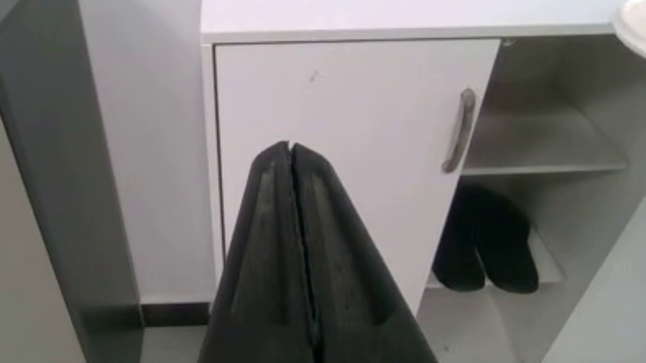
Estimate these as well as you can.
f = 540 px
Work out whether the point at (148, 189) or the point at (64, 27) is the more distant one.
point at (148, 189)
How far off is the point at (554, 255) from whoever took this picture? Use cm.
83.0
What's the range from the camera to the point at (58, 344)? Use cm.
66.1
How far does the point at (33, 317) lie from the point of view of this shot? Use cm.
62.0
how far away is the point at (94, 165) from the camera in this shot
Use cm.
70.8
